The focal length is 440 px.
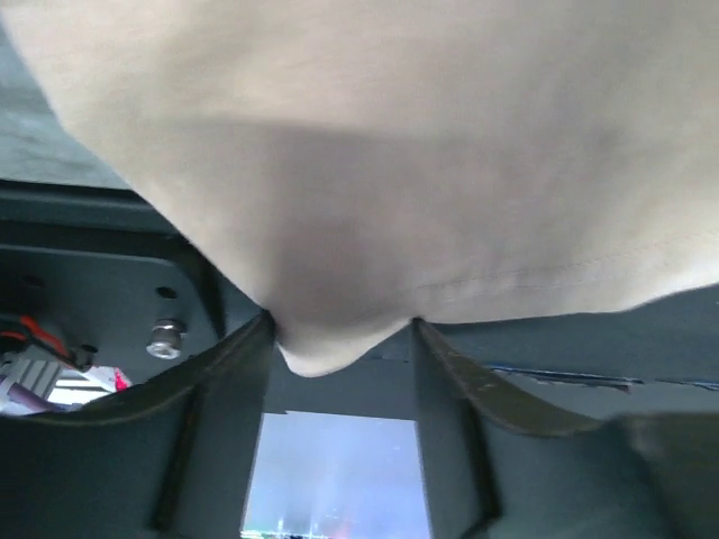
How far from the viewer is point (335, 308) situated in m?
0.140

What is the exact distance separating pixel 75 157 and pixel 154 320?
2.40 inches

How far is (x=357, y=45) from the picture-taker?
0.081 metres

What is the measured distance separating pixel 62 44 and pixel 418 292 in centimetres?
10.4

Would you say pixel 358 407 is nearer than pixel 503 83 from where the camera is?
No

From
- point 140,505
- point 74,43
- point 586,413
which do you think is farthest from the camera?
point 586,413

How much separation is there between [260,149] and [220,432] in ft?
0.205

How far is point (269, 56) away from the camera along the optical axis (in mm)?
84

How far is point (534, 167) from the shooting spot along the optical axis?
0.325 ft

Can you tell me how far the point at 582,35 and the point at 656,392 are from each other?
148 mm

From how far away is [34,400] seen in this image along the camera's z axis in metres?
0.221

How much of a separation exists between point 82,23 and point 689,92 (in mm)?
116

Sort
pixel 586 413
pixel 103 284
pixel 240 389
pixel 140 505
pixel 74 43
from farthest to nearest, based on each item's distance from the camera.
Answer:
1. pixel 586 413
2. pixel 103 284
3. pixel 240 389
4. pixel 74 43
5. pixel 140 505

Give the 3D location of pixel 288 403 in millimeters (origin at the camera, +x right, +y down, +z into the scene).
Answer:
(-32, 61, 205)

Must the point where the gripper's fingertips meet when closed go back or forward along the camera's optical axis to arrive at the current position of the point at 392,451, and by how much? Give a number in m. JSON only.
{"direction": "forward", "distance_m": 0.104}

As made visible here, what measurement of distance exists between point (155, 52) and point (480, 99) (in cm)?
6.4

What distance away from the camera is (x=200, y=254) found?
0.131 m

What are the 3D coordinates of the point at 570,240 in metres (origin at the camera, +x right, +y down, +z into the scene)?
(0.056, -0.008, 0.116)

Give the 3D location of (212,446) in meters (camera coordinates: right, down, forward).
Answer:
(-0.029, 0.035, 0.087)

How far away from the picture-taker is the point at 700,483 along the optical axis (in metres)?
0.030

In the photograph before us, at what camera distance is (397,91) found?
0.287 ft

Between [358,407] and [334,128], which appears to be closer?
[334,128]

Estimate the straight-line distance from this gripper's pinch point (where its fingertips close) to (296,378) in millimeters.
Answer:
47

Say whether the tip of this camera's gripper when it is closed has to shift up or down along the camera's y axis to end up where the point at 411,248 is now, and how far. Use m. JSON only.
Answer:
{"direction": "up", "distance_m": 0.024}

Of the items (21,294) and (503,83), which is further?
(21,294)

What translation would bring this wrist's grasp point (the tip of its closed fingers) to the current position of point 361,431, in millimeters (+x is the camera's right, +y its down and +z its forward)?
(8, 66, 80)

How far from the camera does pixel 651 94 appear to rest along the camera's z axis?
0.276ft
